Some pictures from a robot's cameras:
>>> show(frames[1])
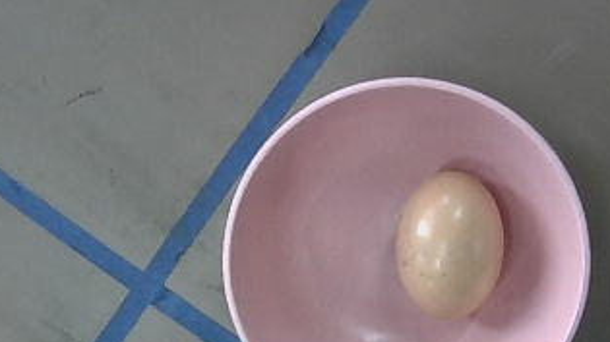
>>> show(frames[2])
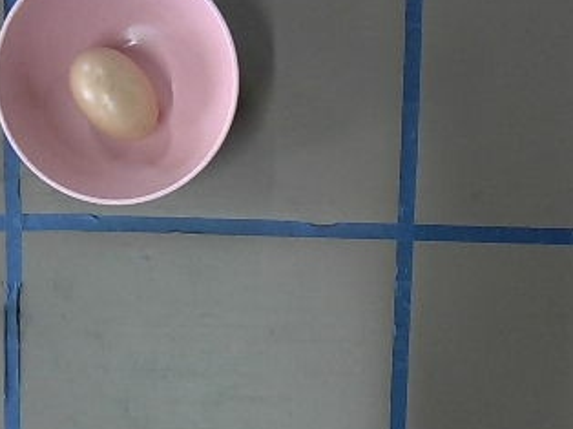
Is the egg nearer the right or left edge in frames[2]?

Left.

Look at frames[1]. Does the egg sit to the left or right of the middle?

Right.

